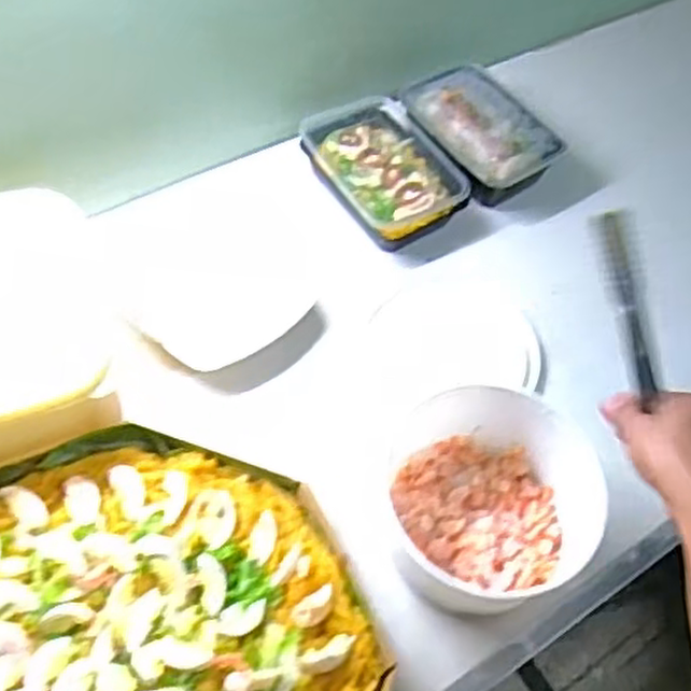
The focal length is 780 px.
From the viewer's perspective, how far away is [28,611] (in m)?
0.551

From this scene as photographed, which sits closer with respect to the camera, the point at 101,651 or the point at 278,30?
the point at 101,651

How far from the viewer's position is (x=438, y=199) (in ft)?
2.613

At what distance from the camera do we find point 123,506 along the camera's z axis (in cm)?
58.8

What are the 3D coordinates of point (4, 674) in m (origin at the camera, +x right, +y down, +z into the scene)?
(-0.226, 0.218, 0.524)

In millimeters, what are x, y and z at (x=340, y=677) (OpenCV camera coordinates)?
(-3, 230, 544)

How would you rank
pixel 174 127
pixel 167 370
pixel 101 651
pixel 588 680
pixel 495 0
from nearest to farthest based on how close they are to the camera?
pixel 101 651 → pixel 167 370 → pixel 174 127 → pixel 588 680 → pixel 495 0

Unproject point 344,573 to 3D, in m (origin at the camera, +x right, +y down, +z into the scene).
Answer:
(0.000, 0.168, 0.579)

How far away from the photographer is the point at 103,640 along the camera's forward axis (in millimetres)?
541

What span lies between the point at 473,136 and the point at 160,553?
0.540m

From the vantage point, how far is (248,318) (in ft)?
2.380

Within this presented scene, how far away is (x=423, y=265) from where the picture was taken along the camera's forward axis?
797mm

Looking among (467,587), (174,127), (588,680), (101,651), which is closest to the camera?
(101,651)

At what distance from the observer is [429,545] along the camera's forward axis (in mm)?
612

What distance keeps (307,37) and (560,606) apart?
61.1 centimetres

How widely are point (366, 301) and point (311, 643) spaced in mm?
333

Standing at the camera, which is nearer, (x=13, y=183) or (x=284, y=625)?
(x=284, y=625)

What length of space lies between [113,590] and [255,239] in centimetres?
37.0

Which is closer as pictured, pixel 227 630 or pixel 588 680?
pixel 227 630

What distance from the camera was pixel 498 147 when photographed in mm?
831

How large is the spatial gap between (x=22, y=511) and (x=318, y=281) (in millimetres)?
338

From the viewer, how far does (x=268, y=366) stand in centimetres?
71.0

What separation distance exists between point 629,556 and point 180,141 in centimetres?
57.1
